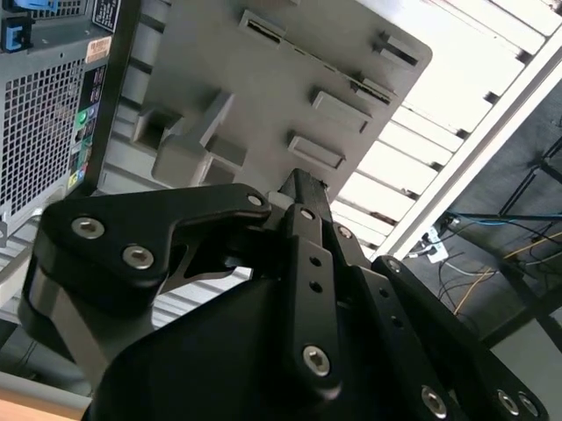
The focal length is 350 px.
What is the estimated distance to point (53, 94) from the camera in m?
0.246

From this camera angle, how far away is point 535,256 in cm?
138.0

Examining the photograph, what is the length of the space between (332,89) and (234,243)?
0.246 meters

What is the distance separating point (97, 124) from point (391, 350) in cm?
34.5

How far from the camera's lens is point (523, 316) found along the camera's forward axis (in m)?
1.569

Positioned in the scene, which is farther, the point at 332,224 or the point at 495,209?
the point at 495,209

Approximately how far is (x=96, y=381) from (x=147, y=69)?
31.6 cm

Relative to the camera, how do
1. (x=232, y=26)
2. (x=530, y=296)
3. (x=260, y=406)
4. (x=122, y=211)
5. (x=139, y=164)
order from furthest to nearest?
(x=530, y=296) → (x=139, y=164) → (x=232, y=26) → (x=122, y=211) → (x=260, y=406)

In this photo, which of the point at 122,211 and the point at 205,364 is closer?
the point at 205,364

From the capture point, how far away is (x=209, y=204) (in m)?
0.104

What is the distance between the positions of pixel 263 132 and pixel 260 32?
0.308 feet

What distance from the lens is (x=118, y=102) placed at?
32.8 centimetres

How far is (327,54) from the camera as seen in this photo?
303mm

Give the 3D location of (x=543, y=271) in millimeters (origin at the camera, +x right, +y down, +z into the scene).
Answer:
(1088, 263, 1420)

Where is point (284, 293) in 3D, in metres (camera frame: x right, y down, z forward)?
(0.001, 0.021, 0.083)

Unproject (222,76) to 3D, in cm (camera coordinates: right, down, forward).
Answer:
(-5.2, -12.0, 31.6)

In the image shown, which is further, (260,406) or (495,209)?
(495,209)

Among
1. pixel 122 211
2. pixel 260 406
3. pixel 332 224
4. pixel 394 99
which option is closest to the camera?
pixel 260 406

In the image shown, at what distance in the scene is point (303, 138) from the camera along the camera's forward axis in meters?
0.336

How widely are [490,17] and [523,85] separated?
0.072 meters

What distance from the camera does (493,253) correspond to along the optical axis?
1.380m

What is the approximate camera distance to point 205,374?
6.1 centimetres

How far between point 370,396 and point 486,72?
33.5 cm
